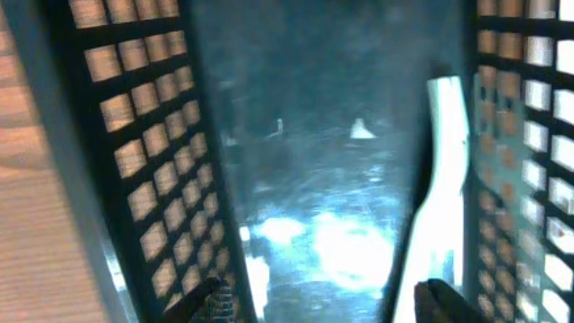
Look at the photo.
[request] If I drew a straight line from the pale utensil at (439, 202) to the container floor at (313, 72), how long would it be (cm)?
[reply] 7.8 cm
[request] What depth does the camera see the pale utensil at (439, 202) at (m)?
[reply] 0.182 m
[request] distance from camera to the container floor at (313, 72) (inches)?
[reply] 6.6 in
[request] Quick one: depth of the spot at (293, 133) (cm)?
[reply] 17.7 cm
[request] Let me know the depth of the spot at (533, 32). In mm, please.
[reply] 116 mm
